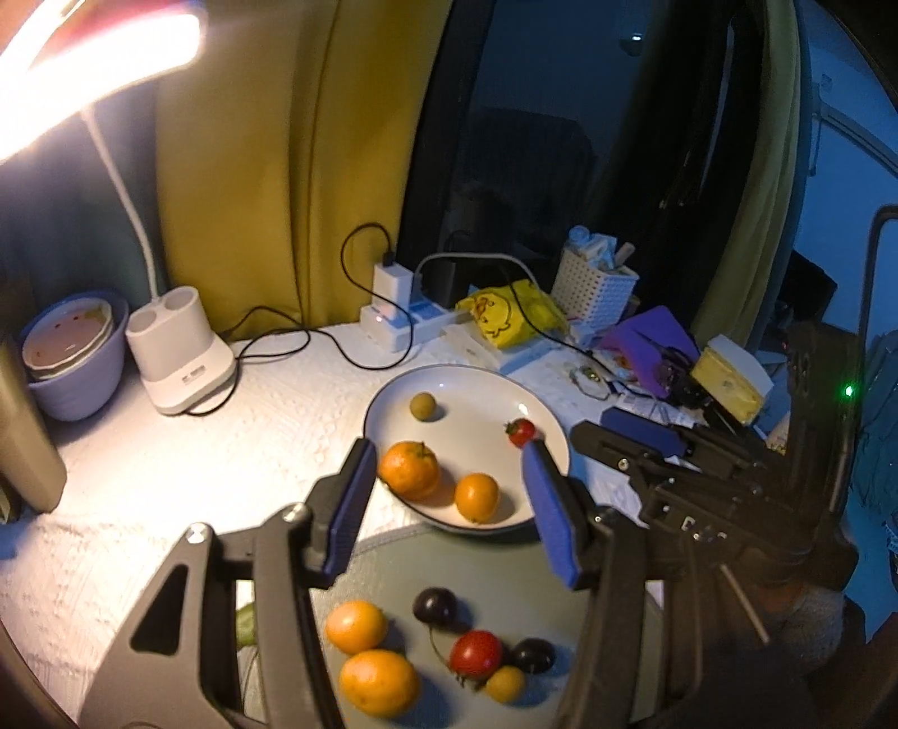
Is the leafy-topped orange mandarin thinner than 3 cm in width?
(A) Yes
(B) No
B
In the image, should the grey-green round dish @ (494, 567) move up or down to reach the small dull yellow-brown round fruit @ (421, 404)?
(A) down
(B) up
B
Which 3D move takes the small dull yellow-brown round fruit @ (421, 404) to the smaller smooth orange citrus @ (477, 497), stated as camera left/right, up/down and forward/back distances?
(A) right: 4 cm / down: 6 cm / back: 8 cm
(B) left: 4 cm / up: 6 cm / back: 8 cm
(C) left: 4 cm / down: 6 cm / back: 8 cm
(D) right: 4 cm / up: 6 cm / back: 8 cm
A
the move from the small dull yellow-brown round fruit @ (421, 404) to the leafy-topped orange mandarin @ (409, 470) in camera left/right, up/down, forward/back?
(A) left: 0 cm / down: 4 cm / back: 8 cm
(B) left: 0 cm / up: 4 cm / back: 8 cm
A
